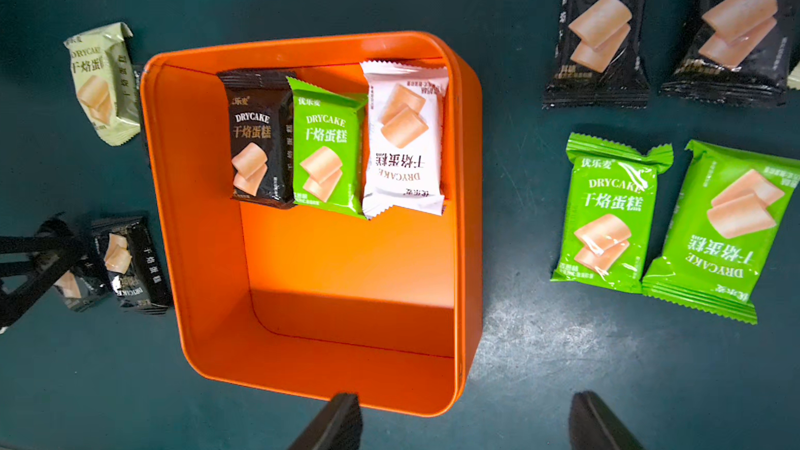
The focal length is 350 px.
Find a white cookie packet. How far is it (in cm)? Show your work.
Pixel: (406, 88)
Opposite edges: (368, 139), (440, 138)
Span in the image = √((440 - 368)² + (139 - 138)²) = 72 px
Real span ≈ 4.5 cm
Depth = focal length · real span / span in the image = 350 · 4.5 / 72 = 21.9 cm
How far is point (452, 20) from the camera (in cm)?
20.7
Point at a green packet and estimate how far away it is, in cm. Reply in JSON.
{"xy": [739, 186], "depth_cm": 17.3}
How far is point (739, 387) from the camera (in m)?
0.20
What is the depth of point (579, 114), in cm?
19.9
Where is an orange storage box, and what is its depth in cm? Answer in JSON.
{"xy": [323, 302], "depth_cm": 26.1}
